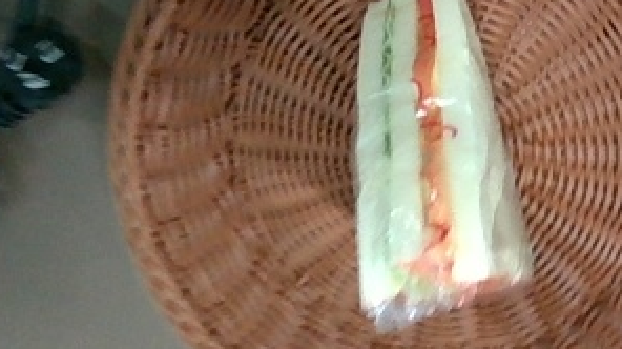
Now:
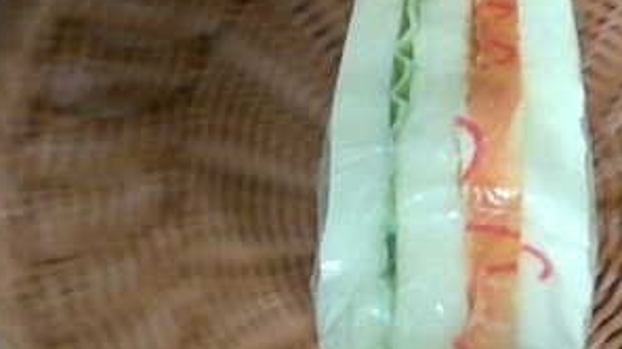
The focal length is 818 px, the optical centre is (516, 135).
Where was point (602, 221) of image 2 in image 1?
[503, 140]
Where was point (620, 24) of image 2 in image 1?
[494, 17]
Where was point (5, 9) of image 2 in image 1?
[118, 71]
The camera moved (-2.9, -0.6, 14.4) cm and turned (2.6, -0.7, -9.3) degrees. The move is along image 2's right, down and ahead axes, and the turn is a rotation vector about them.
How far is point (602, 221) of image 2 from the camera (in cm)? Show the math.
Same point in image 1: (503, 140)
Lens distortion: small
With the camera's turn undone = (503, 140) rotated by (-2.6, 0.7, 9.3) degrees = (509, 176)
Parallax in x = 509 − 602 = -93 px
Pixels from centre = 509 − 516 = -7 px
Depth = (focal length × move right − pixels from centre × move ahead) / parallax = (818 × (-2.9) − (-7) × 14.4) / (-93) = (-2372.2 − (-100.8)) / (-93) = -2271.4 / (-93) = 24.4 cm
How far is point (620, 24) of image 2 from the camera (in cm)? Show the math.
Same point in image 1: (494, 17)
Lens distortion: small
With the camera's turn undone = (494, 17) rotated by (-2.6, 0.7, 9.3) degrees = (520, 53)
Parallax in x = 520 − 620 = -100 px
Pixels from centre = 520 − 516 = 4 px
Depth = (focal length × move right − pixels from centre × move ahead) / parallax = (818 × (-2.9) − 4 × 14.4) / (-100) = (-2372.2 − 57.6) / (-100) = -2429.8 / (-100) = 24.3 cm
